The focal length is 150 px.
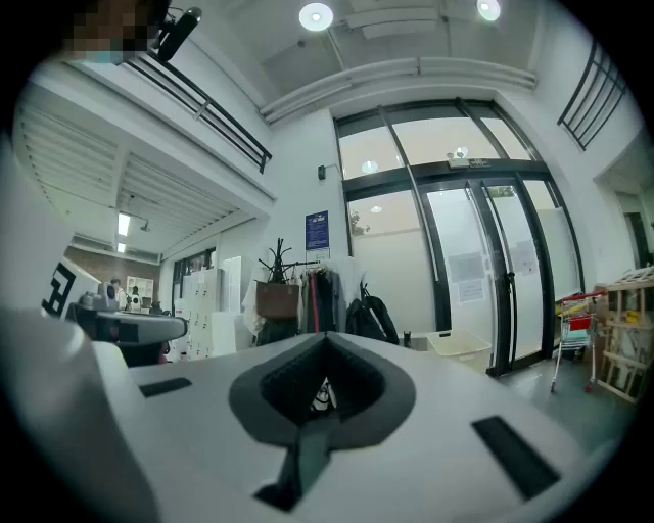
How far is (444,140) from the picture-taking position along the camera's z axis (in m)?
1.656

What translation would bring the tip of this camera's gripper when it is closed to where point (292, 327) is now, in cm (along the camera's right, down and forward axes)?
(-26.1, 48.8, 103.8)

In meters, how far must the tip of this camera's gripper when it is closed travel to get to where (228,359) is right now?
0.063

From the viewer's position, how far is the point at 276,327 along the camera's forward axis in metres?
1.059

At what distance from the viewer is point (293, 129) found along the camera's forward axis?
240.2 cm

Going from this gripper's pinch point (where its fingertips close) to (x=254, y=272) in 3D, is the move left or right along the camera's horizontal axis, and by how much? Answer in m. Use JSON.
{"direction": "left", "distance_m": 0.600}

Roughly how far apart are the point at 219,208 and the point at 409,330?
322.5cm

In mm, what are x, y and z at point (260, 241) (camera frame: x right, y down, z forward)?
(-938, -247, 2063)

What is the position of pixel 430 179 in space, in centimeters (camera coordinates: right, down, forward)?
(132.4, -101.8, 161.5)

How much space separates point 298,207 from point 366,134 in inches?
71.33

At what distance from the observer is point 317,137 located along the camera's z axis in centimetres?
209.8

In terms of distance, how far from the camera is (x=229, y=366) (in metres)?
0.052

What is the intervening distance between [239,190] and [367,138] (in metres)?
2.151

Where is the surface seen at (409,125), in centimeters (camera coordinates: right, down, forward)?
(138.3, -225.0, 190.9)

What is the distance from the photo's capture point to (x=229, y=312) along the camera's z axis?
1.570m

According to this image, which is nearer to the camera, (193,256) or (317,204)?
(317,204)

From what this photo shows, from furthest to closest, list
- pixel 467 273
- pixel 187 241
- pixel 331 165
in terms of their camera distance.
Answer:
pixel 187 241 → pixel 331 165 → pixel 467 273

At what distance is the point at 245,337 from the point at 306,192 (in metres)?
1.875

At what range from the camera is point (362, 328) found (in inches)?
42.63

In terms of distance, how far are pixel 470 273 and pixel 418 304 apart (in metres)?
0.692

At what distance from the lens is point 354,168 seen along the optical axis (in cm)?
209.6

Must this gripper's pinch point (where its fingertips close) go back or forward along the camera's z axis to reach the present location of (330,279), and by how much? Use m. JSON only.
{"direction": "forward", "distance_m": 1.197}

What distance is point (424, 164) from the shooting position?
1626 mm

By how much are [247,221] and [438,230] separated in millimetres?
2677

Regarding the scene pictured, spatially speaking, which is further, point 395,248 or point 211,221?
point 211,221

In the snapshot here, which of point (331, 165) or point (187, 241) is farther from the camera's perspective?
point (187, 241)

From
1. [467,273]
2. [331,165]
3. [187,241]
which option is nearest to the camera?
[467,273]
